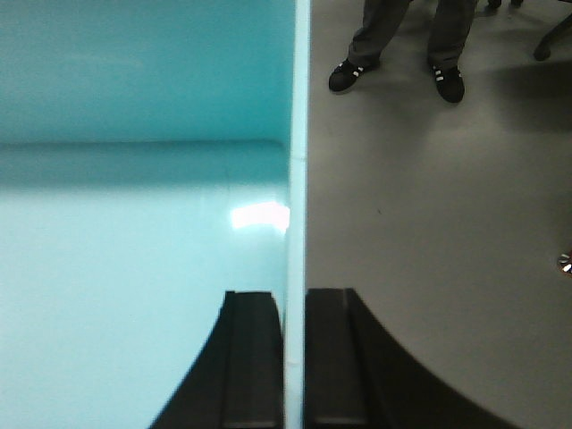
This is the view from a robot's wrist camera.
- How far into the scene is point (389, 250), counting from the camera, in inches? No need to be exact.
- 53 in.
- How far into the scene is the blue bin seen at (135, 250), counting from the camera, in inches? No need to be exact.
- 9 in.
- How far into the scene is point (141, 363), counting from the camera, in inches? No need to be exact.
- 9 in.
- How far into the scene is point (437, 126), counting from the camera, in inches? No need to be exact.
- 63 in.
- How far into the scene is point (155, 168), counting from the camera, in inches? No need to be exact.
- 10 in.
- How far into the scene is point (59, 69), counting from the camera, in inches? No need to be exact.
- 9 in.
